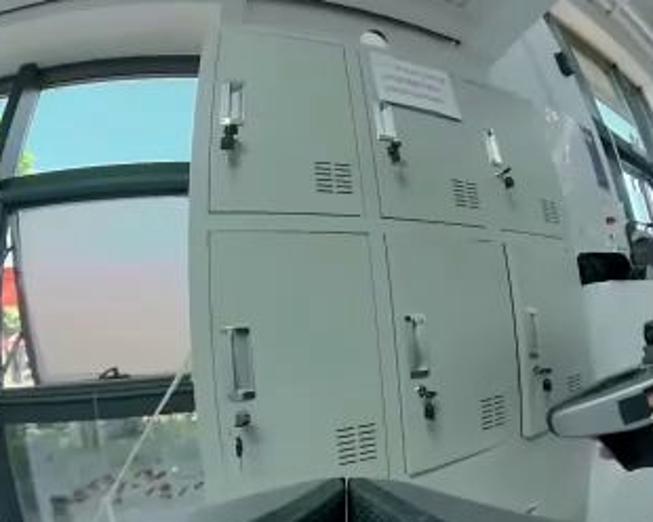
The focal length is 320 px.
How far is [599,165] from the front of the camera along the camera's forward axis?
1901 mm

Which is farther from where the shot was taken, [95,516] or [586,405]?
[95,516]

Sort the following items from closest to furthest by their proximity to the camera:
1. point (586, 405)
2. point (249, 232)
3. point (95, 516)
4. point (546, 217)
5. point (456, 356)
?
point (586, 405) < point (249, 232) < point (456, 356) < point (546, 217) < point (95, 516)

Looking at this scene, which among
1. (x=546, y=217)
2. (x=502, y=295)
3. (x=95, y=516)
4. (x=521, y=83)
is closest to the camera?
(x=502, y=295)

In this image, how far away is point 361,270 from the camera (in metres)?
0.56

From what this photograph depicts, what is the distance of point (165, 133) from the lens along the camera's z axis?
1.44m

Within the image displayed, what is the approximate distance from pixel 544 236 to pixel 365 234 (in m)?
0.54

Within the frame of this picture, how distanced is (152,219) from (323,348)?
117.3 centimetres

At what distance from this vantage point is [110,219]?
1.29 m

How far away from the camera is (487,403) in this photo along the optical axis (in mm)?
572

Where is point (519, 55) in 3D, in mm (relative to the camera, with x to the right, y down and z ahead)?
(1323, -1531, 1940)

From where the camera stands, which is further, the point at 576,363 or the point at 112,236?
the point at 112,236

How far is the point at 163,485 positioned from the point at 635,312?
5.991 ft

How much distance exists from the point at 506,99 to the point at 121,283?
61.43 inches

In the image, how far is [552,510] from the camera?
1.824 ft

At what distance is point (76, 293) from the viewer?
3.858 ft

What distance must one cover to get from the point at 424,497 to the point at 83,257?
157.6 cm

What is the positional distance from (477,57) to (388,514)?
2.34 meters

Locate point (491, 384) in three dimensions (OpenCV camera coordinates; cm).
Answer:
(35.2, 25.2, 58.7)

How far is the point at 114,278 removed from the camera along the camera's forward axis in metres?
1.23

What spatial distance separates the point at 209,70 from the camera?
1.961ft

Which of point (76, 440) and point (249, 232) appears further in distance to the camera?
point (76, 440)

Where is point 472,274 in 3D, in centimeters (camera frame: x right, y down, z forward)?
(31.1, 2.2, 64.2)
